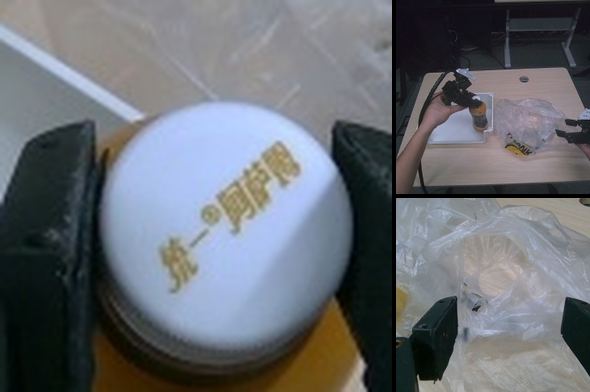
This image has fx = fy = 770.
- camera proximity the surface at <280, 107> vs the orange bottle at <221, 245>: orange bottle at <221, 245>
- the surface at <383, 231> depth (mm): 88
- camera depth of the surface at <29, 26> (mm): 331
